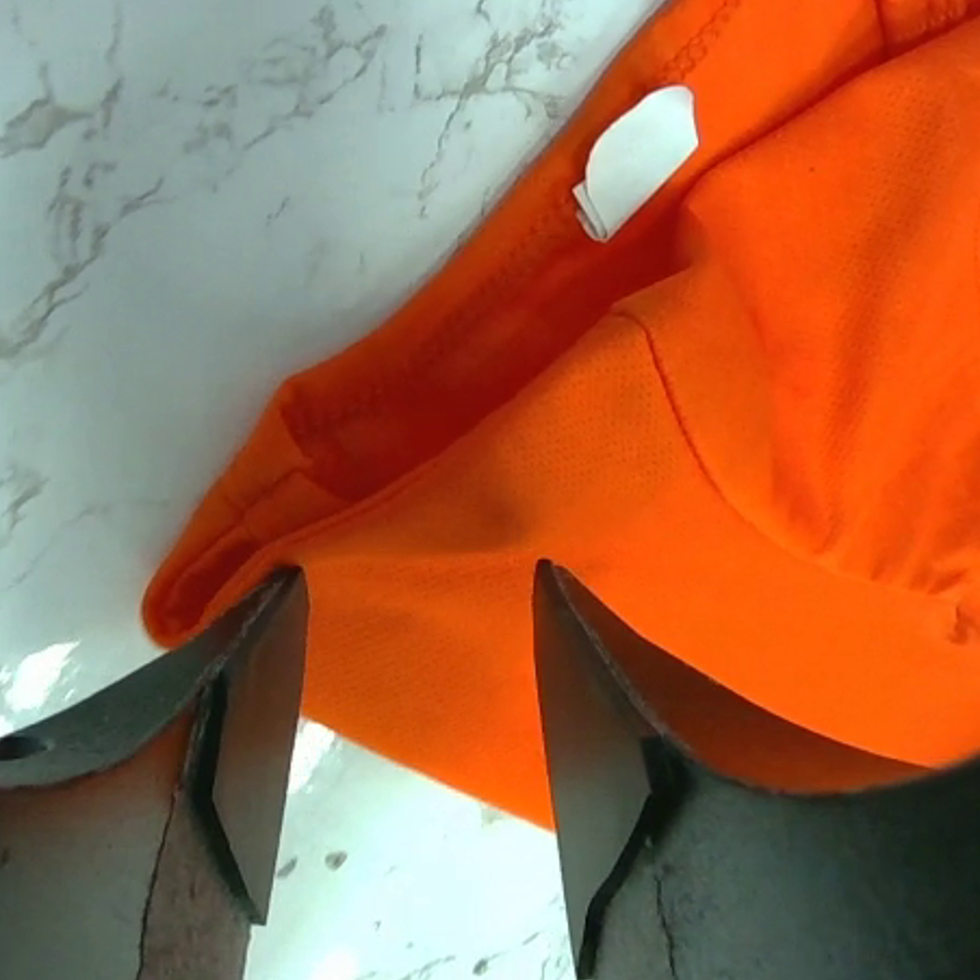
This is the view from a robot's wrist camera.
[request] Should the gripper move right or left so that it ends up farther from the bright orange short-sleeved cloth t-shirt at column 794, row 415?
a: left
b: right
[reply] a
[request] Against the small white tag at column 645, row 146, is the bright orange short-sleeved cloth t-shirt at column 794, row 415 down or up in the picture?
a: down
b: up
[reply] a
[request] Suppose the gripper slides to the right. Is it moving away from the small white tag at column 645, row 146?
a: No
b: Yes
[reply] a
